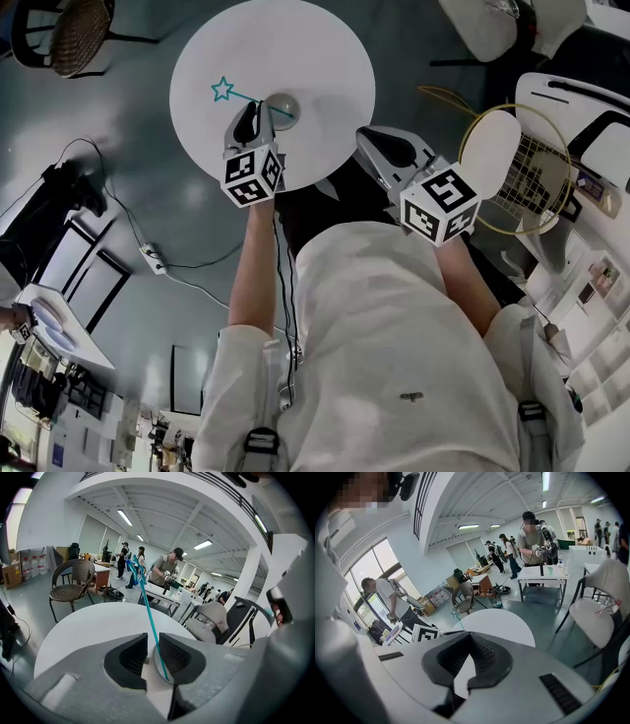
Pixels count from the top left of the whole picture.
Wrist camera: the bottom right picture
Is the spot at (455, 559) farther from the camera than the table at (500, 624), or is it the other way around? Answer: The spot at (455, 559).
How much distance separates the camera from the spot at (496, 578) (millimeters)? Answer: About 3267mm.
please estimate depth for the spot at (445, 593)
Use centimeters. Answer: About 340.9cm.
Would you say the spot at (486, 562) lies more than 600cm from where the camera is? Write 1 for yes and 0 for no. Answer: 0
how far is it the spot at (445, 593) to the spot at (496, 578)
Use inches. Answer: About 99.5in.
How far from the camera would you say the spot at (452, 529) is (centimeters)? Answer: About 270.5cm.
